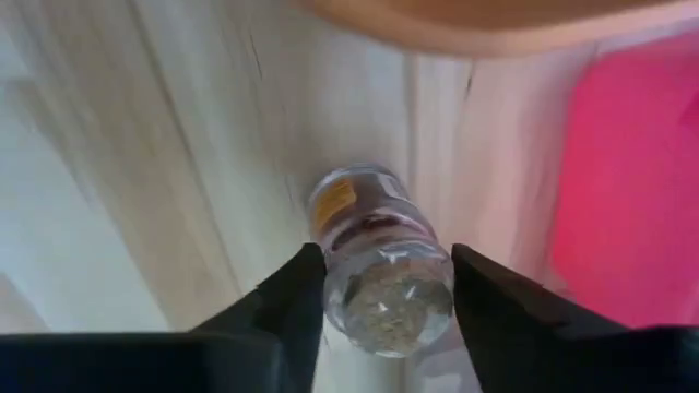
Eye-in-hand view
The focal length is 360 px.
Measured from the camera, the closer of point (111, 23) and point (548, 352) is point (548, 352).
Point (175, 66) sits 112 millimetres from the camera.
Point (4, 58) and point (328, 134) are 99 millimetres apart.
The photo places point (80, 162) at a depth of 121 millimetres.
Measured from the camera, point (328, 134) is 132 millimetres away.
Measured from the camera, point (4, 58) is 103 millimetres away.
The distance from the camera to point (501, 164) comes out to 153 millimetres.
